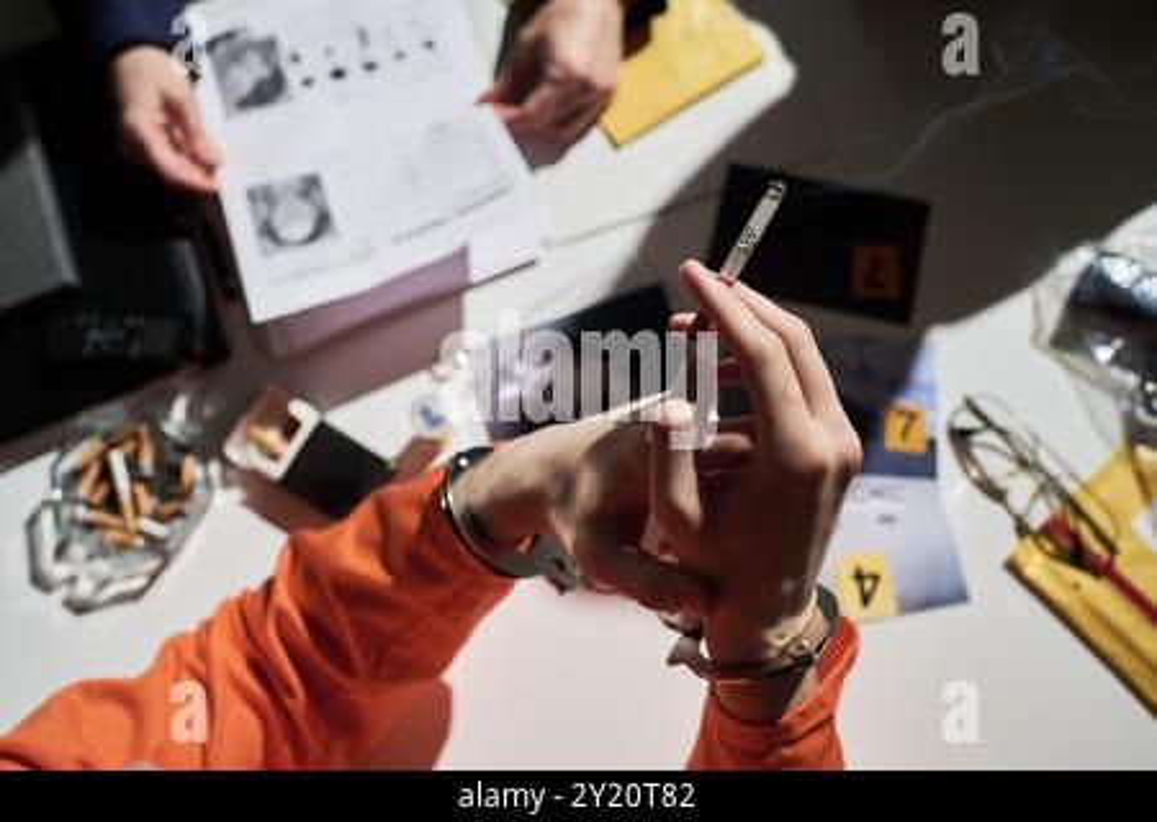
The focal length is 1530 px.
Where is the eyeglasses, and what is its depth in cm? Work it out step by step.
Pixel: (1032, 486)
Edge pixels: (957, 409), (1112, 563)
Apparent size = √((1112 - 957)² + (563 - 409)²) = 218 px
Real size ≈ 13.0 cm
Depth = focal length × real size / apparent size = 1530 × 13.0 / 218 = 91.2 cm
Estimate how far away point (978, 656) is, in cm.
88.2
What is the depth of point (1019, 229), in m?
0.957
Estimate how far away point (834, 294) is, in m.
0.938
